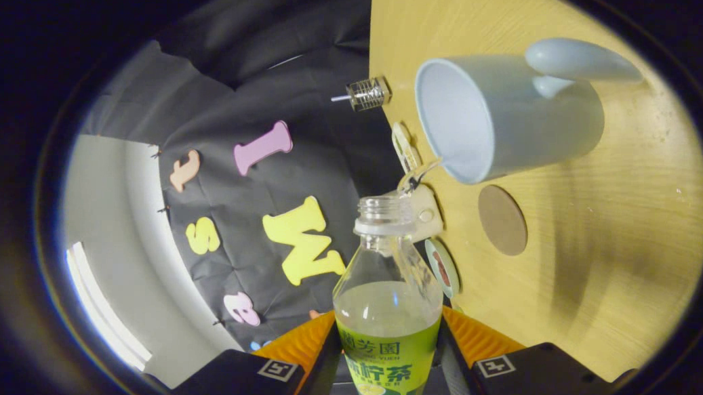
(1) What is the true 3D distance from the spot at (227, 213) to the metal pin at (365, 95)?
A: 49.0 centimeters
B: 83.6 centimeters
C: 28.7 centimeters
Solution: B: 83.6 centimeters
(2) Check the photo: how much farther is the spot at (303, 235) than the metal pin at (365, 95)?
A: 158.8 centimeters
B: 74.5 centimeters
C: 35.0 centimeters
D: 16.4 centimeters
Solution: C: 35.0 centimeters
(3) does the juice bottle at (387, 302) sit further than 4.5 centimeters away from the lens
A: Yes
B: No
Solution: A: Yes
